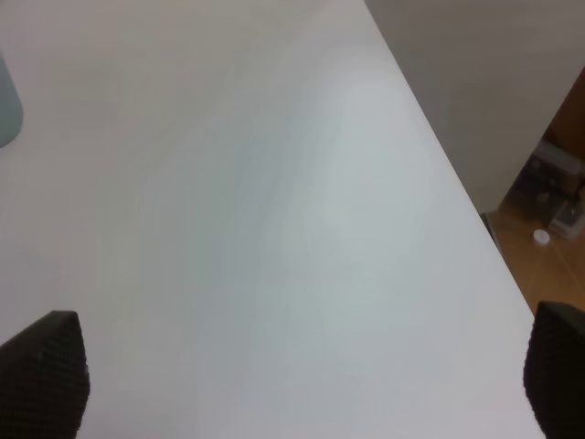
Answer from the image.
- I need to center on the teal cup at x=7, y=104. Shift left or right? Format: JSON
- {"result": "left"}
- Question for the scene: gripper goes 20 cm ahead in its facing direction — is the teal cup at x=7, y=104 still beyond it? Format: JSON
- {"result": true}
